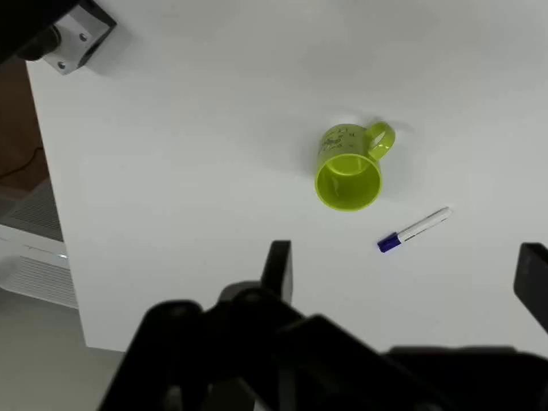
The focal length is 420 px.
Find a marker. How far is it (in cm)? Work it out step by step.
Location: (398, 237)
Edge pixels: (379, 247), (451, 210)
Size in pixels = √((451 − 379)² + (247 − 210)²) = 81 px
Real size ≈ 13.0 cm
Distance from the camera = focal length × real size / size in pixels = 420 × 13.0 / 81 = 67.4 cm
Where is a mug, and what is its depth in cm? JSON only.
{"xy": [352, 149], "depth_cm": 51.9}
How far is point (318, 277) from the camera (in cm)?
75.9
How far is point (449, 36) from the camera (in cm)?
51.9
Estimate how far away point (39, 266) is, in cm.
108.7
